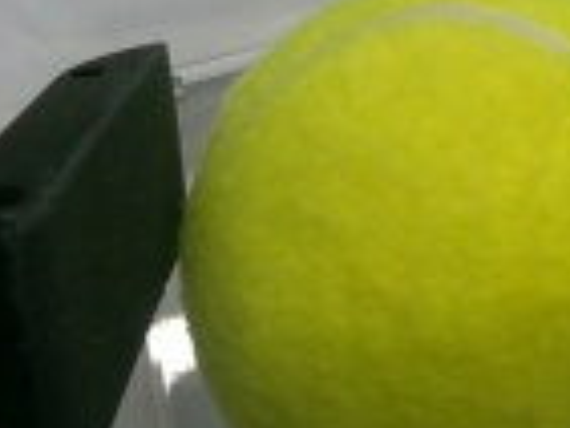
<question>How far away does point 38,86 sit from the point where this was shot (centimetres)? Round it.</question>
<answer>16 cm</answer>
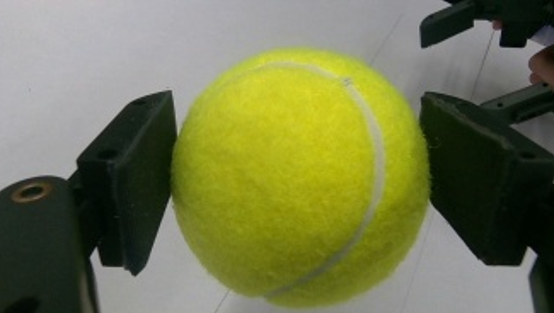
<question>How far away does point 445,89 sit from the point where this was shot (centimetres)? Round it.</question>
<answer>34 cm</answer>
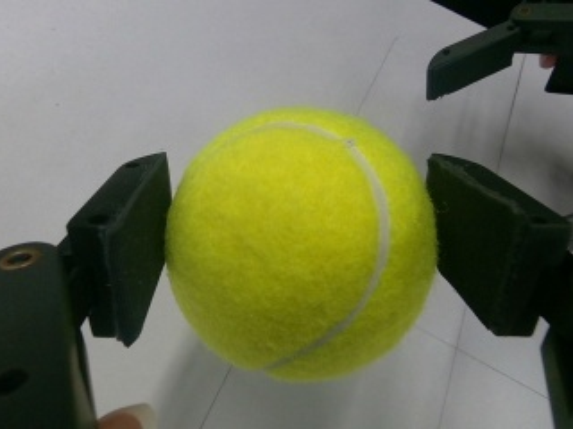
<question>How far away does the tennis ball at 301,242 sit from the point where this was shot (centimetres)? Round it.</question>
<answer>7 cm</answer>
